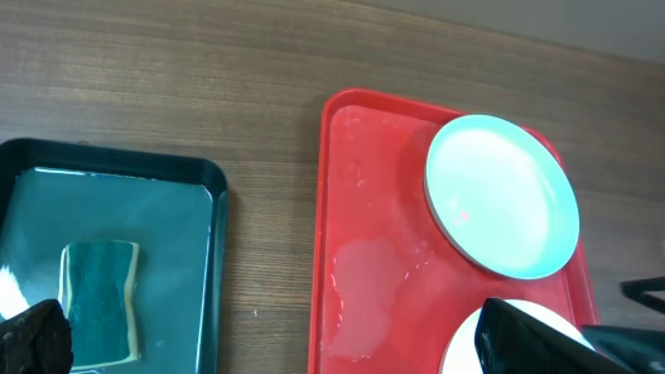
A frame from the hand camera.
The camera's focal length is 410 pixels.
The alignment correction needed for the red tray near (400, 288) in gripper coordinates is 11.9 cm to the right and 19.0 cm down.
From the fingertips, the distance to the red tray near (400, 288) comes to 32.0 cm.
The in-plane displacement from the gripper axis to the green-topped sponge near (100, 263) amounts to 13.0 cm to the left and 12.1 cm down.
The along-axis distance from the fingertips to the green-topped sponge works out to 17.6 cm.
